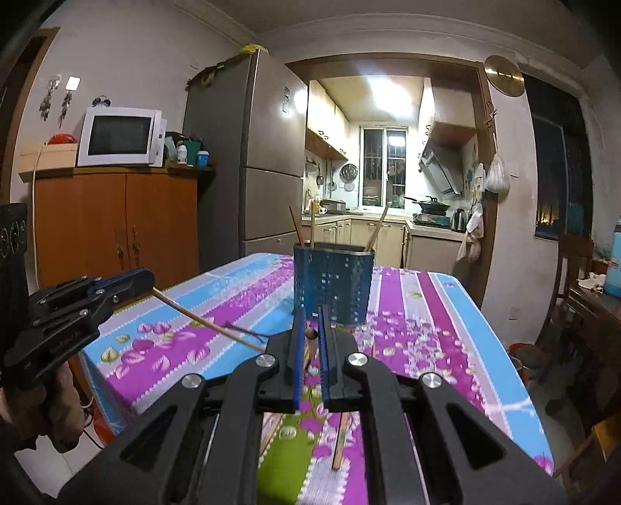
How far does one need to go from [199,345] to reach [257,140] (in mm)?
1002

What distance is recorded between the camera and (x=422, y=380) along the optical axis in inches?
2.52

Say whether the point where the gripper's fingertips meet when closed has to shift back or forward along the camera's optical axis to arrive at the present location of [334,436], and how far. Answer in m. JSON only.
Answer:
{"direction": "forward", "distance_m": 0.062}

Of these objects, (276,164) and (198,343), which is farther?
(276,164)

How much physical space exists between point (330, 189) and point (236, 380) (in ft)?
12.414

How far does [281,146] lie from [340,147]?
2.054m

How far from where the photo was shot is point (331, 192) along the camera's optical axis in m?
3.685

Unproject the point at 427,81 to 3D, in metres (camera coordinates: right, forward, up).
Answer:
(1.022, 1.489, 1.546)

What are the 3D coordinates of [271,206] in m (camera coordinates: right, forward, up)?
(-0.210, 1.221, 0.267)

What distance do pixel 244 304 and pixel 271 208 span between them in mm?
815

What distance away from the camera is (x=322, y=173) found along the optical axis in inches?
136.92

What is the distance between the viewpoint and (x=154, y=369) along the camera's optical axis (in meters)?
0.256

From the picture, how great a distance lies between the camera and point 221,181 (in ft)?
3.595

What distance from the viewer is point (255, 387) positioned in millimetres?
65

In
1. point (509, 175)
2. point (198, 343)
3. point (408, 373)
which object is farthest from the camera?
point (509, 175)

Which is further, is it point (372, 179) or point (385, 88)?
point (372, 179)

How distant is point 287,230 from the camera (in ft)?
4.589

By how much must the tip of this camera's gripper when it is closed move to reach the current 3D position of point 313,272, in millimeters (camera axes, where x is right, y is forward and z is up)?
(2, 289, 10)

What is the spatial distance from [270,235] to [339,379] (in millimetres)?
1211

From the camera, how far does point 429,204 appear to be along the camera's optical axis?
2.114 m

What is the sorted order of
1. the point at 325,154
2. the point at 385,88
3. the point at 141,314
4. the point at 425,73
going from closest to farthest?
1. the point at 141,314
2. the point at 425,73
3. the point at 385,88
4. the point at 325,154

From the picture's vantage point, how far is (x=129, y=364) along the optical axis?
24.9 cm

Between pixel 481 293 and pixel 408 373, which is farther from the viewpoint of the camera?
pixel 481 293

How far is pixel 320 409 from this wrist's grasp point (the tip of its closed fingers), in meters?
0.169

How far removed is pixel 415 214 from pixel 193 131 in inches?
90.34

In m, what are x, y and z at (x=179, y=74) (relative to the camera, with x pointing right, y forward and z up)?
(-0.857, 1.024, 1.185)

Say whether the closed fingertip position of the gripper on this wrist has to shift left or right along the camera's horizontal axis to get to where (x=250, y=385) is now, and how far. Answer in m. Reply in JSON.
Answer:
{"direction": "left", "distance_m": 0.020}
